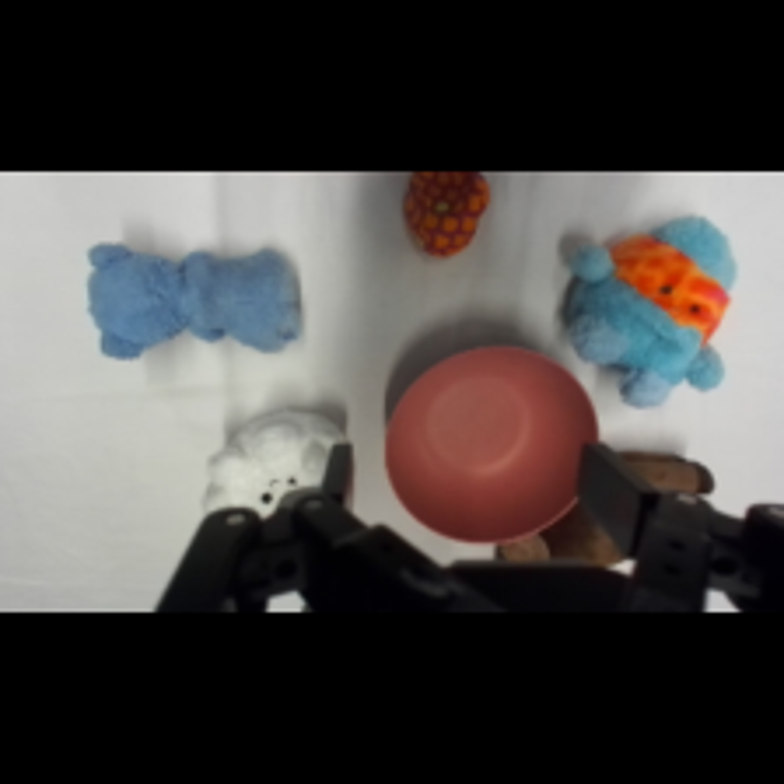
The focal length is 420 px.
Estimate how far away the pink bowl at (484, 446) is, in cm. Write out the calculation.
Physical span ≈ 17.6 cm
Opposite edges: (458, 536), (520, 350)
Span in the image = √((520 - 458)² + (536 - 350)²) = 196 px
Distance from the camera = focal length · physical span / span in the image = 420 · 17.6 / 196 = 37.7 cm
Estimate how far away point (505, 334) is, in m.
0.383
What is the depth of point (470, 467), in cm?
41.6
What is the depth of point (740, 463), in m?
0.425
